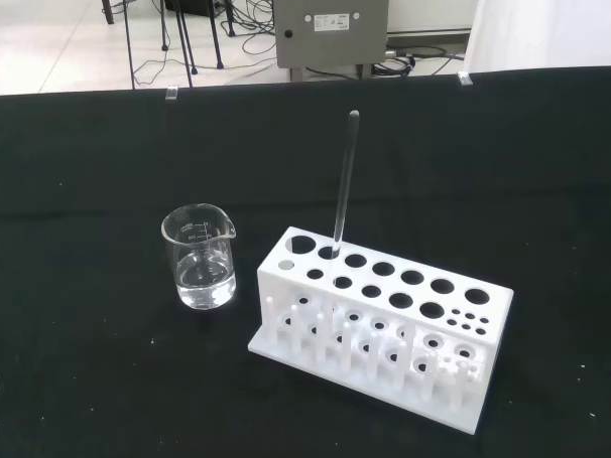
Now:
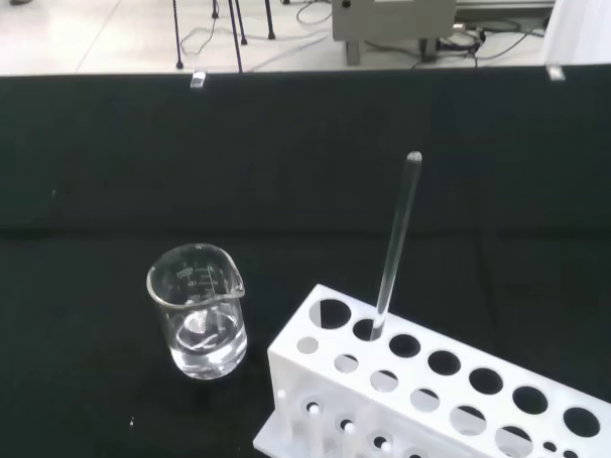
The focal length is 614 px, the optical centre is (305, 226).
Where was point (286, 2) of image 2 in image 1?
[232, 34]
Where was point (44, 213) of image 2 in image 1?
[56, 201]
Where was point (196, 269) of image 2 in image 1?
[195, 224]
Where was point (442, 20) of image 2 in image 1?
[375, 46]
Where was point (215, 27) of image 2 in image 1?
[166, 59]
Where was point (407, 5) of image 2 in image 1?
[344, 34]
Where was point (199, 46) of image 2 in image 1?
[151, 77]
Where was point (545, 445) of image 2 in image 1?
[453, 311]
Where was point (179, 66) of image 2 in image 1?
hidden
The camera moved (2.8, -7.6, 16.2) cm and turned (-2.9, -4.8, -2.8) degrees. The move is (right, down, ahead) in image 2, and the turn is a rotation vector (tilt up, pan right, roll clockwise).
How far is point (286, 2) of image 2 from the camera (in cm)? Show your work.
Same point in image 1: (232, 34)
Lens distortion: small
Without the rotation = (232, 34) rotated by (2.9, 4.8, 2.8) degrees = (293, -2)
Shift in x = 293 - 286 = 7 px, too small to triangulate
Depth by eye ≈ 286.0 cm
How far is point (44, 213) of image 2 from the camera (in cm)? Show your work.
Same point in image 1: (56, 201)
Lens distortion: small
Without the rotation = (56, 201) rotated by (2.9, 4.8, 2.8) degrees = (115, 160)
Shift in x = 115 - 44 = 71 px
Pixels from centre = 115 - 305 = -190 px
Depth = (focal length × move right - pixels from centre × move ahead) / shift = (614 × 2.8 - (-190) × 16.2) / 71 = (1719.2 - (-3078)) / 71 = 4797.2 / 71 = 67.6 cm
